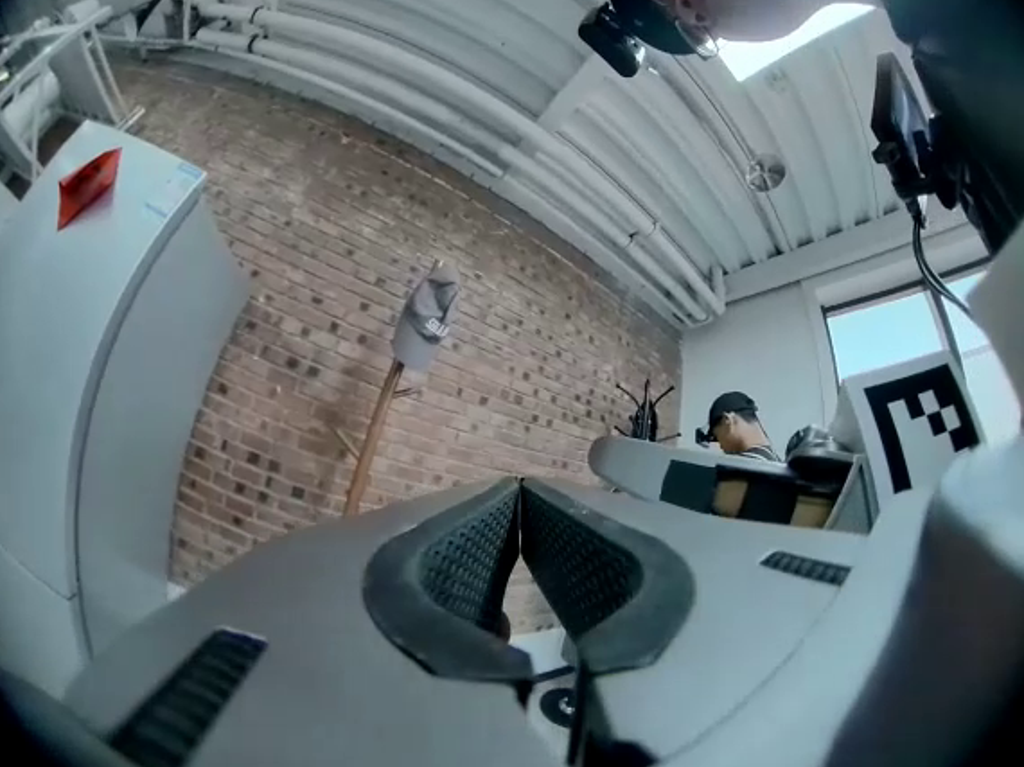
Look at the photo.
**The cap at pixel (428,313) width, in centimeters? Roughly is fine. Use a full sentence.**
The breadth of the cap at pixel (428,313) is about 10 centimeters.

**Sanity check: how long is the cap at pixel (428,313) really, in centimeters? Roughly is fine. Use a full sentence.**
Taking its longest dimension, the cap at pixel (428,313) measures about 26 centimeters.

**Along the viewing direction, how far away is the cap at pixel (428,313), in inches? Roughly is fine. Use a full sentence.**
The camera sees the cap at pixel (428,313) at a depth of 24 inches.

